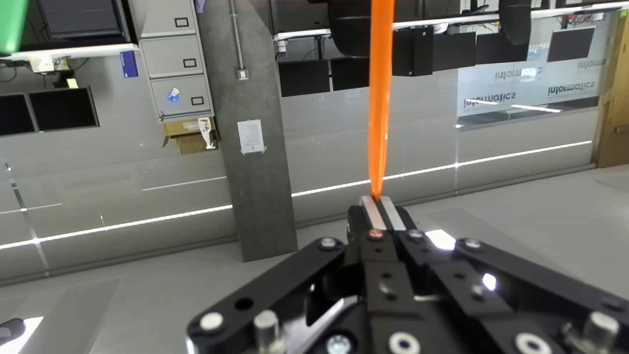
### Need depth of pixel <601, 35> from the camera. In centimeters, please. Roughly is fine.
Approximately 393 cm

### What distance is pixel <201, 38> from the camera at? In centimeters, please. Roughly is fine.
Approximately 270 cm

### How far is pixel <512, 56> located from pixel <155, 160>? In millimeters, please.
Approximately 3817 mm

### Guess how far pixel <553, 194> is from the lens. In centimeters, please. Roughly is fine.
Approximately 385 cm

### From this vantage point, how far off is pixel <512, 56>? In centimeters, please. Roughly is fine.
Approximately 354 cm

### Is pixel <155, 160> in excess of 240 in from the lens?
No

